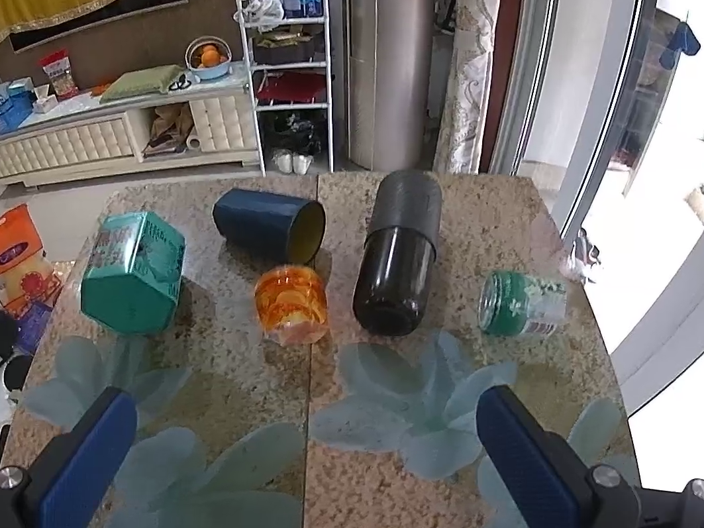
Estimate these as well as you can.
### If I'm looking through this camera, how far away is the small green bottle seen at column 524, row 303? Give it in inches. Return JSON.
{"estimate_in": 13.2}

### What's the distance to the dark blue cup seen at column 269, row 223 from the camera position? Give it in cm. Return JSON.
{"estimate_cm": 42.0}

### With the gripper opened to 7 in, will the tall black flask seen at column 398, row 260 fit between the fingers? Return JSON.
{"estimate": true}

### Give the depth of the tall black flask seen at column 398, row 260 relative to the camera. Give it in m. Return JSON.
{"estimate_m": 0.369}

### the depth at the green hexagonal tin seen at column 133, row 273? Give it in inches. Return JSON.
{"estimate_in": 13.4}

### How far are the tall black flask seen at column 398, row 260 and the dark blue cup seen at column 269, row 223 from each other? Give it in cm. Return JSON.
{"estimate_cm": 13.9}

